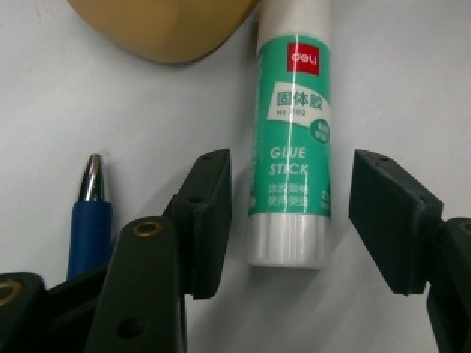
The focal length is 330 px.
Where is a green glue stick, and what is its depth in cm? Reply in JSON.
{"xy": [289, 200], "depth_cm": 9.0}
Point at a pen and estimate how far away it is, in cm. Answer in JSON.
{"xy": [91, 229], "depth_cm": 9.6}
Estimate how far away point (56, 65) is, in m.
0.119
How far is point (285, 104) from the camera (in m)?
0.097
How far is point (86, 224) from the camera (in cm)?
9.6
